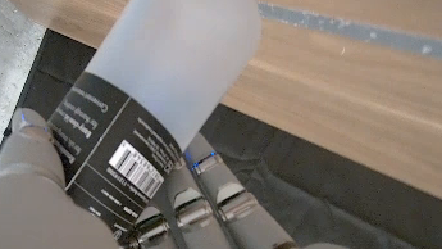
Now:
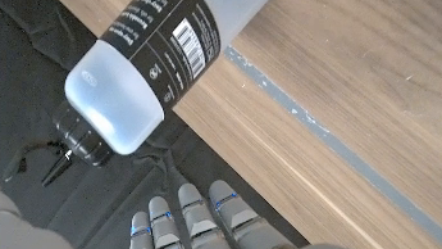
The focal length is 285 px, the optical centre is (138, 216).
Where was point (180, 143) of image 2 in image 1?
[273, 147]
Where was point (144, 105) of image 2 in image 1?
moved
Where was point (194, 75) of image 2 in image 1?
moved
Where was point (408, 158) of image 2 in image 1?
out of view
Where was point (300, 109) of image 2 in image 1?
[437, 42]
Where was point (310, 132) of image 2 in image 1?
out of view
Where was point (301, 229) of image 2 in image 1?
out of view
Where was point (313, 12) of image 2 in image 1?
out of view
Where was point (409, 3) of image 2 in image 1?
out of view
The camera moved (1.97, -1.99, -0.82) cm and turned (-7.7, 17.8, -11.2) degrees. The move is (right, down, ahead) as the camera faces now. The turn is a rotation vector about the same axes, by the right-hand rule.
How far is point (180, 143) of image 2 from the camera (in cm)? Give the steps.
Match in image 1: (273, 147)
Lens distortion: small, but non-square pixels can throw off triangulation
Depth: about 55.4 cm
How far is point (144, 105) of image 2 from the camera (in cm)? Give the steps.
Match in image 1: it moved, so can't triangulate
Depth: about 16.7 cm
